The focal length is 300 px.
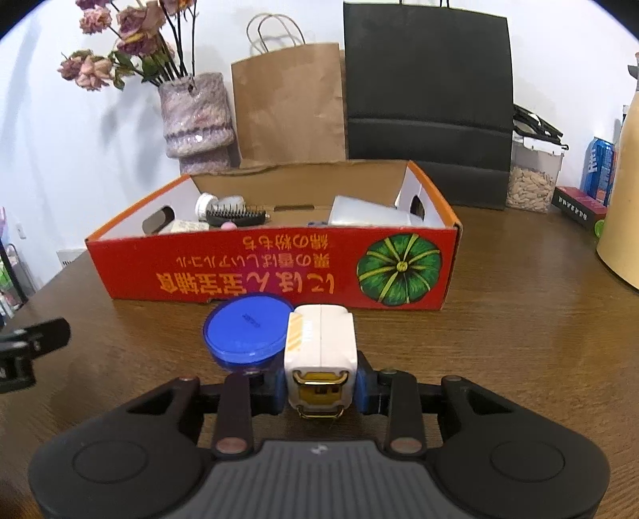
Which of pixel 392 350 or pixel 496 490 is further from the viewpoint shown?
pixel 392 350

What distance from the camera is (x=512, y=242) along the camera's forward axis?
308 millimetres

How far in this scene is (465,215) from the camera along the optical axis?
1.235 feet

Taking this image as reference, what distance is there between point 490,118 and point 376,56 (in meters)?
0.187

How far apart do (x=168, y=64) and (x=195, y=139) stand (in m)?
0.169

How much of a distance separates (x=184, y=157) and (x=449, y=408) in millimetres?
540

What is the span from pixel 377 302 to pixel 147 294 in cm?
20.8

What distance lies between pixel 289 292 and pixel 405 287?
0.086 metres

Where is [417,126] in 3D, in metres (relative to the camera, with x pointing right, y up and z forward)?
(0.139, 0.234, 0.367)

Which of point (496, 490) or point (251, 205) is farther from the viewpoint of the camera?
point (251, 205)

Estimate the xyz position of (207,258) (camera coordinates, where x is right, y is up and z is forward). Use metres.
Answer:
(-0.085, 0.023, 0.210)

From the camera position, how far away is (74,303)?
259mm

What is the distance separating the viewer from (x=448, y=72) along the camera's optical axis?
30.8cm

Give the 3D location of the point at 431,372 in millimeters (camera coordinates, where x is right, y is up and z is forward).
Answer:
(69, -52, 172)

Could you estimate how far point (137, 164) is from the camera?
1.969 feet

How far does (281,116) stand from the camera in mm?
433

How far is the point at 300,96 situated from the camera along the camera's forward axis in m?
0.409

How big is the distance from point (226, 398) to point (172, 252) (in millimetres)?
172

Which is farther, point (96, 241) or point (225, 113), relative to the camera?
point (225, 113)

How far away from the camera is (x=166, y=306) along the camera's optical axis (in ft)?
0.799

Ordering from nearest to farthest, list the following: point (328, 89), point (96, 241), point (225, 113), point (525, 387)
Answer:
point (525, 387) < point (96, 241) < point (328, 89) < point (225, 113)

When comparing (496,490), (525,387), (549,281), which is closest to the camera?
(496,490)

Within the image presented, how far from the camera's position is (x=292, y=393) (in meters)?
0.121
